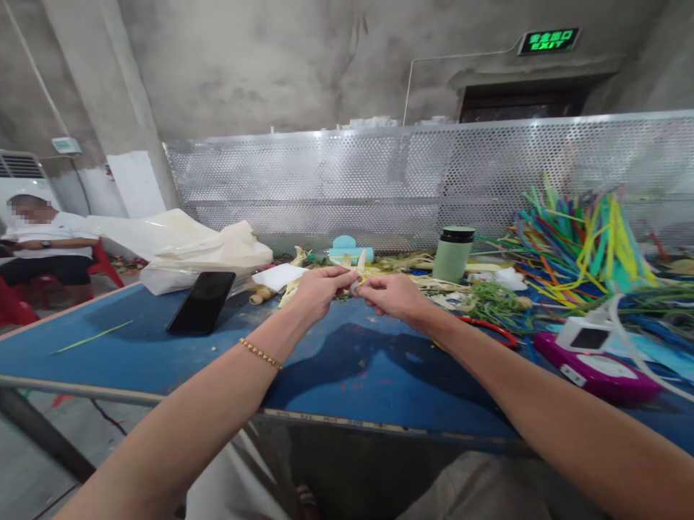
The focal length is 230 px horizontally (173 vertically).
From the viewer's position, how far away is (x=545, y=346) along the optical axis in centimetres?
34.8

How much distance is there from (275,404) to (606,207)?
0.946 metres

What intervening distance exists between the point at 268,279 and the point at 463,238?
1.531 ft

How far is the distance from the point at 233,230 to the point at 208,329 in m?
0.231

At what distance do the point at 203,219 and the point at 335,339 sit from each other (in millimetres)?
737

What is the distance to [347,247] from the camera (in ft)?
2.492

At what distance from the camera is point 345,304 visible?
475mm

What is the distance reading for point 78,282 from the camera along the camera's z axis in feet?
5.555

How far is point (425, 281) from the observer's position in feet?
1.928

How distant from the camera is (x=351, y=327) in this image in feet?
1.290

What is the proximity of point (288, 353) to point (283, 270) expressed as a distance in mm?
323

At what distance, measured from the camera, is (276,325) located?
0.837ft

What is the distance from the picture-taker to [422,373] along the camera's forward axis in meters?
0.299

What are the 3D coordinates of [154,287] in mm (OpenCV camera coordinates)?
(-457, 86, 477)

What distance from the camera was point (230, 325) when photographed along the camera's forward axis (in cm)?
37.4

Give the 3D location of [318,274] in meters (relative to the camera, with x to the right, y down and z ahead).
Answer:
(-0.044, 0.029, 0.335)

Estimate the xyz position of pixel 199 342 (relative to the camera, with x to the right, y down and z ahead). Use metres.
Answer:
(-0.234, 0.174, 0.328)
